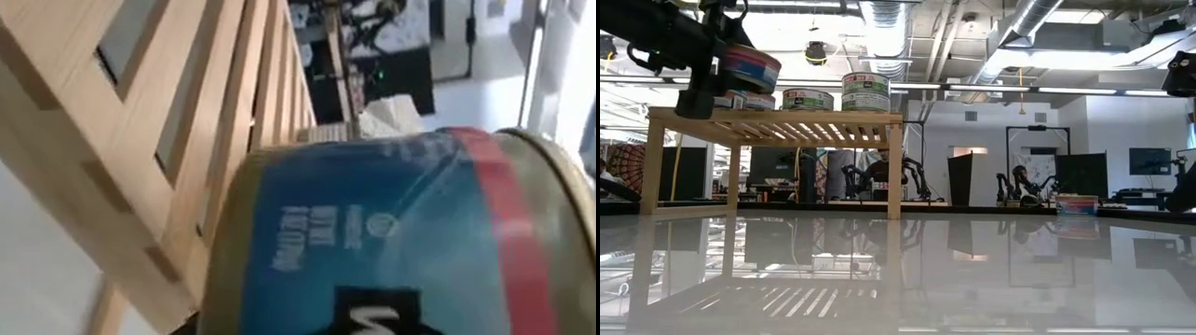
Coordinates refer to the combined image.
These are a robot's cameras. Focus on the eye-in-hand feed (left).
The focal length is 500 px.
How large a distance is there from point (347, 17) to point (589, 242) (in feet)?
7.98

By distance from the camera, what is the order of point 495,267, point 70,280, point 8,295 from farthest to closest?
point 70,280, point 8,295, point 495,267

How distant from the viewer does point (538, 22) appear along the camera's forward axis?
2474mm

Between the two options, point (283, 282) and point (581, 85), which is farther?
point (581, 85)

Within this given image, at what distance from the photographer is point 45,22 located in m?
0.08

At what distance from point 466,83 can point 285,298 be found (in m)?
2.83

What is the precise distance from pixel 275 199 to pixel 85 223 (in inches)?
2.16

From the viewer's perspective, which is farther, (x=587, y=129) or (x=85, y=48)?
(x=587, y=129)

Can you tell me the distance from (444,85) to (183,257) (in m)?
2.75

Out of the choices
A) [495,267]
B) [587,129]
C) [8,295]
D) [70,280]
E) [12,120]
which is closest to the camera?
[495,267]

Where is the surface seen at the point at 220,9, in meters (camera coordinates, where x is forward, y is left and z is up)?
(0.182, 0.027, 0.056)

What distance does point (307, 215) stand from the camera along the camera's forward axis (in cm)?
6.8

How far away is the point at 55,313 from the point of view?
13.61 inches

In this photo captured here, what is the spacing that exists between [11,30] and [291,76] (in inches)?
9.78

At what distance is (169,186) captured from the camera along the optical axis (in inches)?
4.77

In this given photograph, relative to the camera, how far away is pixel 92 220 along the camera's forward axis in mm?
106

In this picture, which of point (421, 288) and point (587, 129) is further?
point (587, 129)

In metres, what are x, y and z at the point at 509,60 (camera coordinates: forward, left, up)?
(2.633, -1.136, 0.573)

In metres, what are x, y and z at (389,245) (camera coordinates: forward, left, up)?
(0.063, -0.012, -0.010)

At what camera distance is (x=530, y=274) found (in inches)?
2.29

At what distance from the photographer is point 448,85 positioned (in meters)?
2.71

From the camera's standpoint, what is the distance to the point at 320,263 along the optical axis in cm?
6.3

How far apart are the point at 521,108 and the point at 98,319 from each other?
106.62 inches
